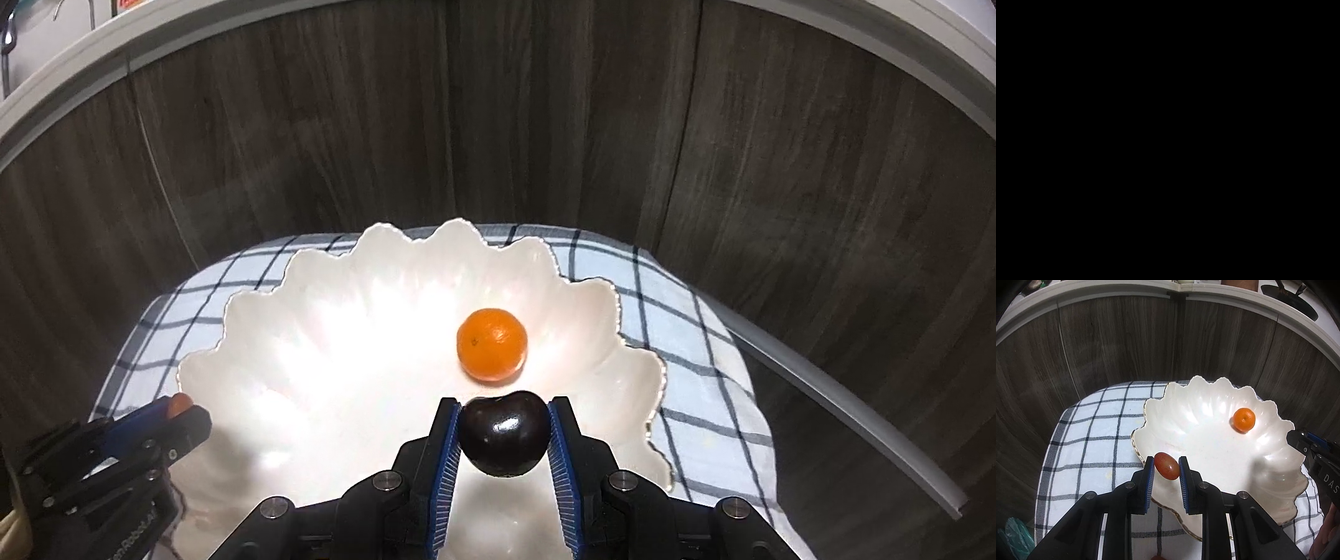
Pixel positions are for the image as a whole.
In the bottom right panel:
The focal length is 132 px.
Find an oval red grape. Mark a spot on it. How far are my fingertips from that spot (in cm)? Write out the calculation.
Where the fingertips would meet: pixel (1165, 461), depth ~ 13.1 cm
Oval red grape: pixel (1166, 469), depth ~ 10.7 cm
Ahead = object depth - fingertip depth = 10.7 - 13.1 = -2.4 cm
Right of the fingertips ~ 0.1 cm
Down from the fingertips ~ 0.1 cm
Total distance = sqrt(ahead**2 + right**2 + down**2) = sqrt((-2.4)**2 + 0.1**2 + 0.1**2) = 2.4 cm
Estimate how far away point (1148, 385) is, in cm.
33.5
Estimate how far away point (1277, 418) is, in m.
0.197
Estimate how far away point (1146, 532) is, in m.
0.127
